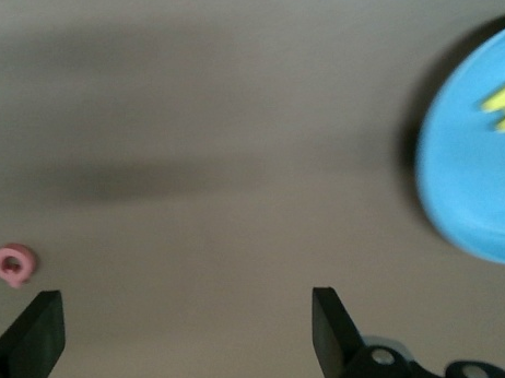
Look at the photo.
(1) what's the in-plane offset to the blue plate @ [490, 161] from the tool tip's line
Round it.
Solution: 22 cm to the right and 3 cm up
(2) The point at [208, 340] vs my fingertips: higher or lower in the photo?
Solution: lower
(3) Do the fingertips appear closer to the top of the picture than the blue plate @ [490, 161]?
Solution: no
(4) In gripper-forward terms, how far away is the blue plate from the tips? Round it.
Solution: 16 cm
